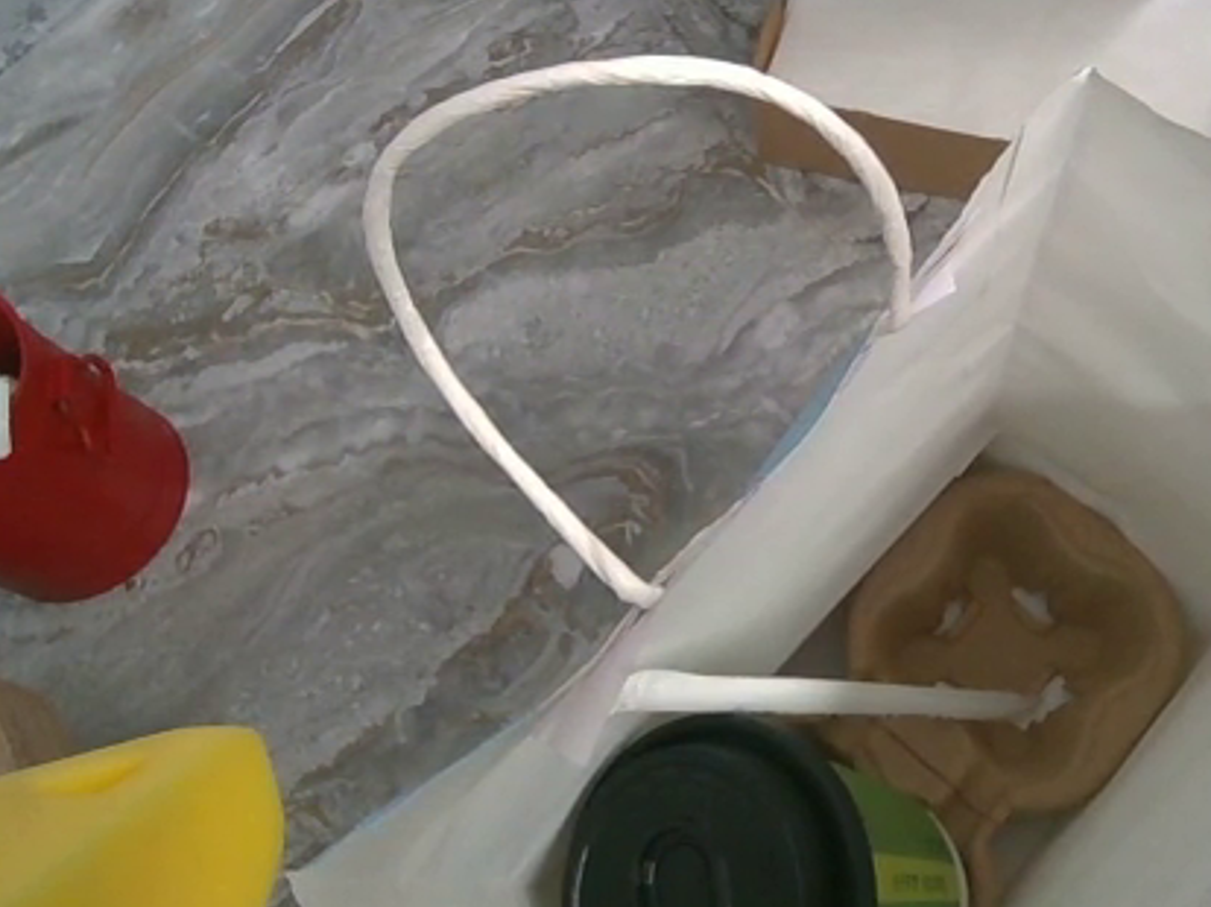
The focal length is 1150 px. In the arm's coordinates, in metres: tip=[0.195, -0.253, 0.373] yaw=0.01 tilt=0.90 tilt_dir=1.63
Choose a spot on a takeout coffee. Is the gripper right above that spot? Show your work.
Takeout coffee: at (753, 902)
Going straight down, the gripper lands at: (842, 878)
Gap right in the image ≈ -0.021 m
Gap up in the image ≈ -0.005 m
Image right, in the arm's axes = (cos(yaw), sin(yaw)) = (cos(0.01), sin(0.01)) = (1.000, 0.010)
Image up, in the arm's axes = (-sin(yaw), cos(yaw)) = (-0.010, 1.000)
Move = gap right × image right + gap up × image up = -0.021 × (1.000, 0.010) + (-0.005) × (-0.010, 1.000) = (-0.021, -0.005) m
New position = tip + move = (0.195, -0.253) + (-0.021, -0.005) = (0.174, -0.258) m
Distance to move = √((-0.021)² + (-0.005)²) = 0.022 m
Lined up (within 0.02 m)? 0.022 ≥ 0.02, so no
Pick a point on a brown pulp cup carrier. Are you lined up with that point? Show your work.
Brown pulp cup carrier: at (1022, 610)
Going straight down, the gripper lands at: (842, 878)
Gap right in the image ≈ 0.069 m
Gap up in the image ≈ 0.100 m
Image right, in the arm's axes = (cos(yaw), sin(yaw)) = (cos(0.01), sin(0.01)) = (1.000, 0.010)
Image up, in the arm's axes = (-sin(yaw), cos(yaw)) = (-0.010, 1.000)
Move = gap right × image right + gap up × image up = 0.069 × (1.000, 0.010) + 0.100 × (-0.010, 1.000) = (0.068, 0.101) m
New position = tip + move = (0.195, -0.253) + (0.068, 0.101) = (0.263, -0.152) m
Distance to move = √(0.068² + 0.101²) = 0.122 m
Lined up (within 0.02 m)? 0.122 ≥ 0.02, so no
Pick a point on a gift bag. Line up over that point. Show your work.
Gift bag: at (1194, 332)
Going straight down, the gripper lands at: (842, 878)
Gap right in the image ≈ 0.088 m
Gap up in the image ≈ 0.118 m
Image right, in the arm's axes = (cos(yaw), sin(yaw)) = (cos(0.01), sin(0.01)) = (1.000, 0.010)
Image up, in the arm's axes = (-sin(yaw), cos(yaw)) = (-0.010, 1.000)
Move = gap right × image right + gap up × image up = 0.088 × (1.000, 0.010) + 0.118 × (-0.010, 1.000) = (0.087, 0.119) m
New position = tip + move = (0.195, -0.253) + (0.087, 0.119) = (0.282, -0.134) m
Distance to move = √(0.087² + 0.119²) = 0.147 m
Lined up to begin with (within 0.02 m)? 0.147 ≥ 0.02, so no
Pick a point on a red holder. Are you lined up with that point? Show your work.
Red holder: at (27, 478)
Going straight down, the gripper lands at: (842, 878)
Gap right in the image ≈ -0.285 m
Gap up in the image ≈ 0.131 m
Image right, in the arm's axes = (cos(yaw), sin(yaw)) = (cos(0.01), sin(0.01)) = (1.000, 0.010)
Image up, in the arm's axes = (-sin(yaw), cos(yaw)) = (-0.010, 1.000)
Move = gap right × image right + gap up × image up = -0.285 × (1.000, 0.010) + 0.131 × (-0.010, 1.000) = (-0.286, 0.128) m
New position = tip + move = (0.195, -0.253) + (-0.286, 0.128) = (-0.091, -0.125) m
Distance to move = √((-0.286)² + 0.128²) = 0.313 m
Lined up (within 0.02 m)? 0.313 ≥ 0.02, so no
